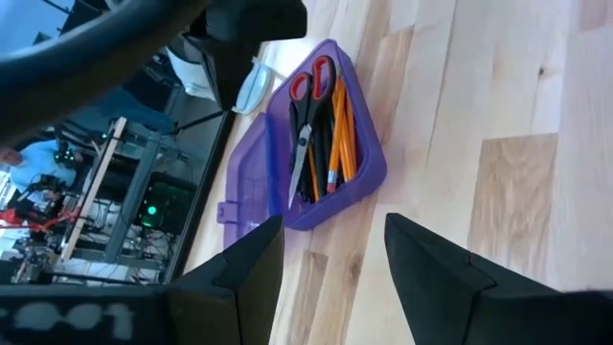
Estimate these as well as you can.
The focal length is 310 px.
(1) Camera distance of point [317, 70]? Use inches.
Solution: 15.6 inches
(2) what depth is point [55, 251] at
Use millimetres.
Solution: 2845 millimetres
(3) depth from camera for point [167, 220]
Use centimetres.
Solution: 287.5 centimetres
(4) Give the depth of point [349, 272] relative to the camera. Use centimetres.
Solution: 29.1 centimetres
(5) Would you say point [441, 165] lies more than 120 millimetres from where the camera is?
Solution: Yes
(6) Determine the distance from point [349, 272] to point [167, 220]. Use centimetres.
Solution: 293.5 centimetres
